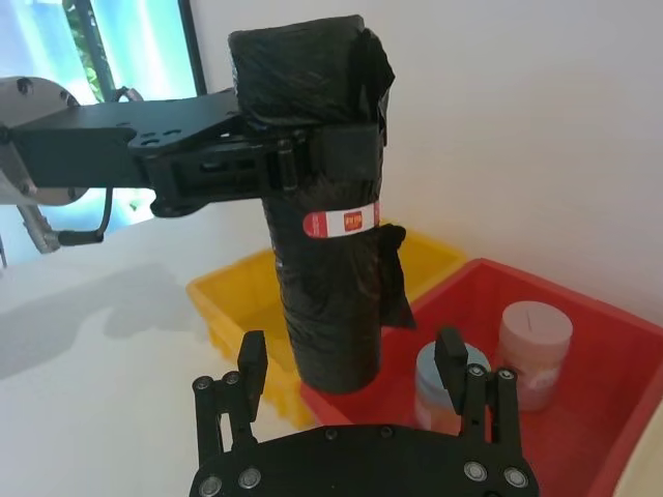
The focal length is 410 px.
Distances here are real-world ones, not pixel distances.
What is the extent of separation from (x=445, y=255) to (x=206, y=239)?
36.6cm

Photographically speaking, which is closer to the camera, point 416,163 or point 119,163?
point 119,163

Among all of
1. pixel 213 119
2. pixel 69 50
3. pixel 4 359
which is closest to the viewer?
pixel 213 119

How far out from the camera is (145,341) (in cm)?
45.2

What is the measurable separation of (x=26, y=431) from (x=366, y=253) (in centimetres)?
38.0

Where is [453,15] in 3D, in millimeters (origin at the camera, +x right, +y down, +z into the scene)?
(119, -232, 401)

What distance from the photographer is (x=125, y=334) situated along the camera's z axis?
0.463 meters

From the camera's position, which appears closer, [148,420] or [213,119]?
[213,119]

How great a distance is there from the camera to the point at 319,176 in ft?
0.496

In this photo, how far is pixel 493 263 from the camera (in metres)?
0.425

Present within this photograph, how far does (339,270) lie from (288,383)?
15.7 cm

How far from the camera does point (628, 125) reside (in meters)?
0.336

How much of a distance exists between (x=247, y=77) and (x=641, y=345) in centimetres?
37.2

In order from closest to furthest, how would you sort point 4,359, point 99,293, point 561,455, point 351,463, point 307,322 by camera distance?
point 351,463 → point 307,322 → point 561,455 → point 4,359 → point 99,293

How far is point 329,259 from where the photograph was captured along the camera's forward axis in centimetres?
17.3

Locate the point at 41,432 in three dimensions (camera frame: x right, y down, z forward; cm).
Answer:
(-26.0, 16.4, 36.0)

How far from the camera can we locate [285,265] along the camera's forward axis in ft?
0.598

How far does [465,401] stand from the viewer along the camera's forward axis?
0.454ft

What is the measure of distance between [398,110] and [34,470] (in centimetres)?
50.3

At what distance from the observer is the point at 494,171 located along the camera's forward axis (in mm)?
446

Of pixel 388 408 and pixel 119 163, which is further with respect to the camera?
pixel 388 408

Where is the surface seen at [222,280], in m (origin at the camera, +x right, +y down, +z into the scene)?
(-0.122, 0.035, 0.448)

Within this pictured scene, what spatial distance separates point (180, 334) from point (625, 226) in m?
0.461
